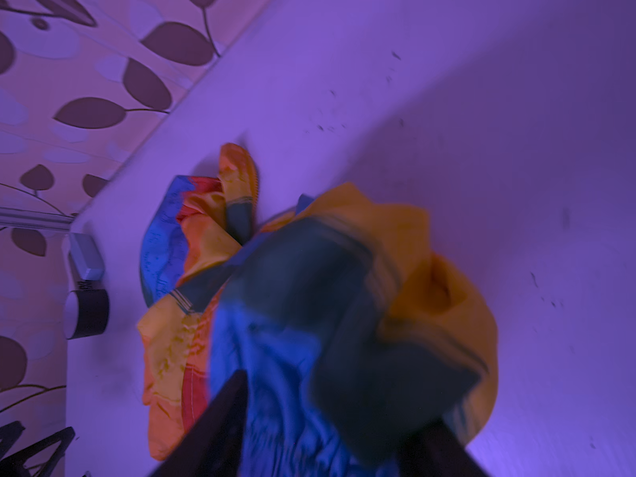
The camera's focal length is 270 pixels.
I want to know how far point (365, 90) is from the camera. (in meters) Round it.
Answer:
around 0.27 m
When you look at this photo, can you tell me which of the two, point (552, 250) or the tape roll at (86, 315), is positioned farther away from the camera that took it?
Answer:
the tape roll at (86, 315)
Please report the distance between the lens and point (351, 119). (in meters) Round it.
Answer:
around 0.28 m
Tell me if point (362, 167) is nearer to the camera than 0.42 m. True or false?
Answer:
true
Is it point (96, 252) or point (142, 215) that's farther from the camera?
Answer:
point (96, 252)
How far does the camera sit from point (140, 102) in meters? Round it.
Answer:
around 0.49 m
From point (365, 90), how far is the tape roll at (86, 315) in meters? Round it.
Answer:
around 0.61 m
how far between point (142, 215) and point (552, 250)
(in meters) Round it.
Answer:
around 0.59 m
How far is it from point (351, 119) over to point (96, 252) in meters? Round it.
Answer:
around 0.63 m
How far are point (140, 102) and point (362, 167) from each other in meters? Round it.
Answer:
around 0.47 m
